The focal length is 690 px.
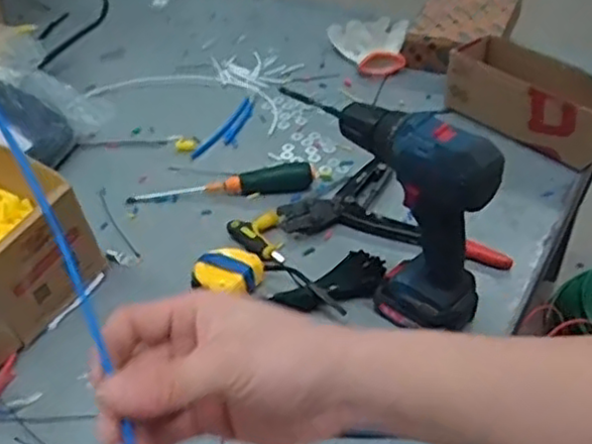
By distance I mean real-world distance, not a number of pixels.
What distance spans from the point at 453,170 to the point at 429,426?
0.846ft

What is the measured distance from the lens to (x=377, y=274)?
73.2 cm

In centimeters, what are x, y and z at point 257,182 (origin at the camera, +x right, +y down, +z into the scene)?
(-4.5, -4.7, 87.4)

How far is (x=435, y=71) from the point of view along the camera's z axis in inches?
43.90

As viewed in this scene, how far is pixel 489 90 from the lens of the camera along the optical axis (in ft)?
3.11

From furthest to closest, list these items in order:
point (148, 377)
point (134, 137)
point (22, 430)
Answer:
point (134, 137) → point (22, 430) → point (148, 377)

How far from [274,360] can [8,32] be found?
3.246 ft

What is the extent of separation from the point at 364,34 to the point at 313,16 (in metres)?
0.16

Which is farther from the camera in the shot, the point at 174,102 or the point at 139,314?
the point at 174,102

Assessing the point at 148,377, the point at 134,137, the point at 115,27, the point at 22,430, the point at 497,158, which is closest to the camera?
the point at 148,377

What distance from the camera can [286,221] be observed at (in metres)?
0.83

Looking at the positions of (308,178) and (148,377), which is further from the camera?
(308,178)

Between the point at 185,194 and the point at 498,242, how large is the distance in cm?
39.0

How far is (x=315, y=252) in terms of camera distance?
79.7 centimetres

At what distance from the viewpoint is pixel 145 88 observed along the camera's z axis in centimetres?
111.6

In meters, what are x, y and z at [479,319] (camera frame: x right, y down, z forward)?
(0.189, 0.100, 0.691)

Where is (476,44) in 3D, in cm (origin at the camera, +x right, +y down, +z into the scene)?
(26.8, -25.6, 103.8)

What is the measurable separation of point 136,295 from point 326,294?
220mm

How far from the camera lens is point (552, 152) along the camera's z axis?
91.1 centimetres

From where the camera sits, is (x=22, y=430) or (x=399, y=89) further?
(x=399, y=89)

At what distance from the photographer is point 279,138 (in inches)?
39.23

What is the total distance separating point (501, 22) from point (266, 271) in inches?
24.28

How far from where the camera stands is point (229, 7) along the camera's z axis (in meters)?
1.31
